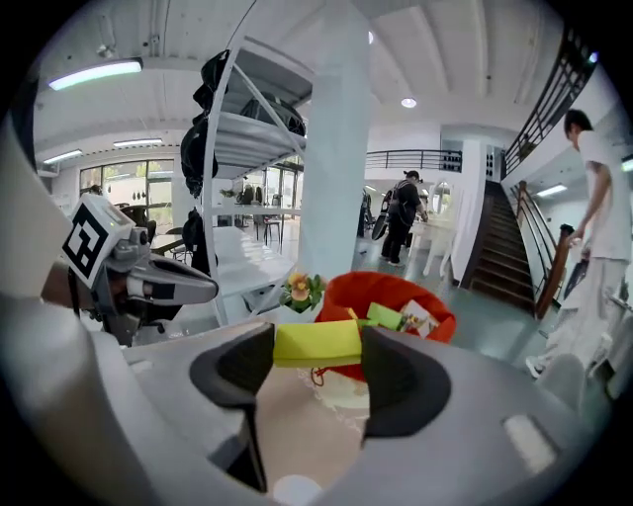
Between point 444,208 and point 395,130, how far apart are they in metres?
4.57

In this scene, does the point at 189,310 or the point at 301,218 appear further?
the point at 189,310

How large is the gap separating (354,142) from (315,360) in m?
0.80

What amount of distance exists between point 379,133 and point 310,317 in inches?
273.04

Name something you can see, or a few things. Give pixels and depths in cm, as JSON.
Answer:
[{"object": "red container", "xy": [388, 300], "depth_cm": 25.6}, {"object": "yellow block", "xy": [316, 342], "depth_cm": 9.4}]

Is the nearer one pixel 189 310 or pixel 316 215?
pixel 316 215

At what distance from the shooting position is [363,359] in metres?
0.08

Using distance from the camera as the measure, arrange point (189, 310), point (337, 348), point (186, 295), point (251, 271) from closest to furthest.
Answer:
point (337, 348) → point (186, 295) → point (251, 271) → point (189, 310)

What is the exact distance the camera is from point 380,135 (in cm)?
472.4

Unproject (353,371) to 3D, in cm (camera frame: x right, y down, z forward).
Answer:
(3.7, 12.4, 12.9)

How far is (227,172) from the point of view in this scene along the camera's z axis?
56.41 inches

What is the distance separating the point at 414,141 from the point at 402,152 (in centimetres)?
63.6

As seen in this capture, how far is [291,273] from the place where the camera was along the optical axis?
0.93 meters

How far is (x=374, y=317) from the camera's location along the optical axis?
25.3 centimetres

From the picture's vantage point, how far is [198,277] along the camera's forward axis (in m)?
0.16

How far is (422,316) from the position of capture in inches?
7.34

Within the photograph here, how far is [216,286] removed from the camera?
0.17m

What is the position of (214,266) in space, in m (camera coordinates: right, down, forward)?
(-0.449, 0.060, 0.565)
